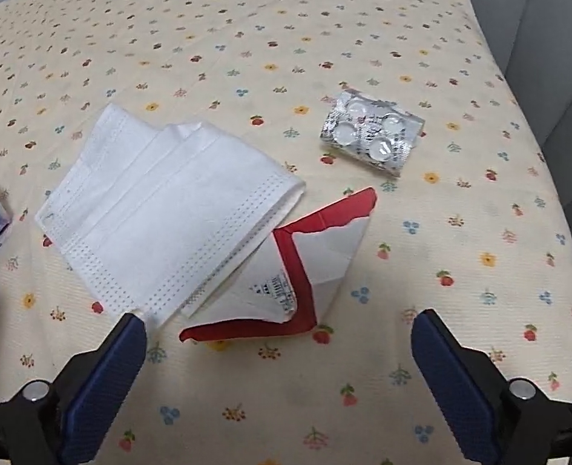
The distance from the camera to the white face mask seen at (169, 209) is 152 mm.
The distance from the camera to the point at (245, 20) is 266 mm.
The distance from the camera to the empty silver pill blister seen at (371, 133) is 161 mm.
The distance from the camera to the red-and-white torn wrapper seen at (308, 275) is 139 mm.
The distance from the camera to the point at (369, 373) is 127 mm.
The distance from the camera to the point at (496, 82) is 236 mm.
